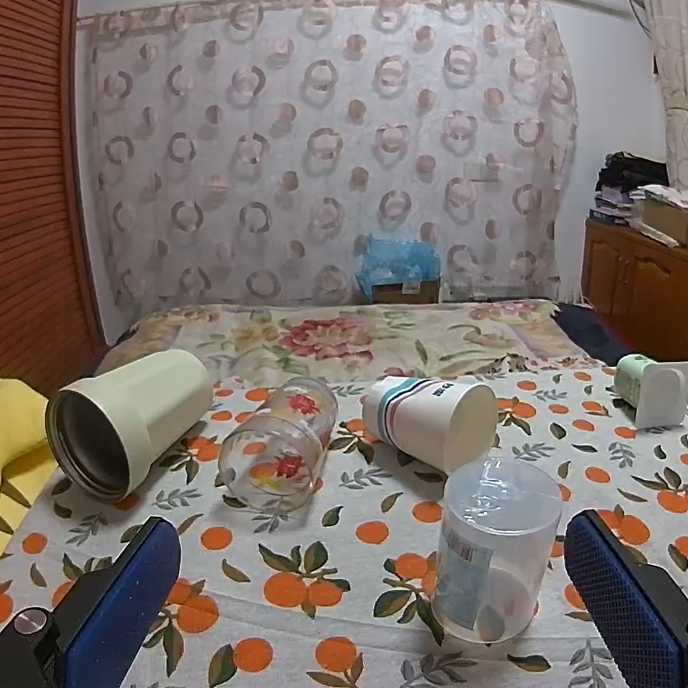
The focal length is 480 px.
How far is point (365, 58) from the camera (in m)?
1.80
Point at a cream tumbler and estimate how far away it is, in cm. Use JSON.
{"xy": [125, 422], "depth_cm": 29.2}
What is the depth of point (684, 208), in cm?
148.5
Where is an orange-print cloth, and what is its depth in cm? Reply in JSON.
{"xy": [343, 671], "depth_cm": 20.6}
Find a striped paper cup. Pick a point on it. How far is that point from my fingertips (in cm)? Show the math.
Where the fingertips would meet: pixel (372, 508), depth ≈ 13.1 cm
Striped paper cup: pixel (428, 422), depth ≈ 32.4 cm
Ahead = object depth - fingertip depth = 32.4 - 13.1 = 19.3 cm
Right of the fingertips ≈ 3.8 cm
Down from the fingertips ≈ -0.8 cm
Distance = √(ahead² + right² + down²) = √(19.3² + 3.8² + (-0.8)²) = 19.7 cm
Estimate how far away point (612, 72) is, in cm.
185.0
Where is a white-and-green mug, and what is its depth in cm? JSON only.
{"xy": [655, 386], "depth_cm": 38.4}
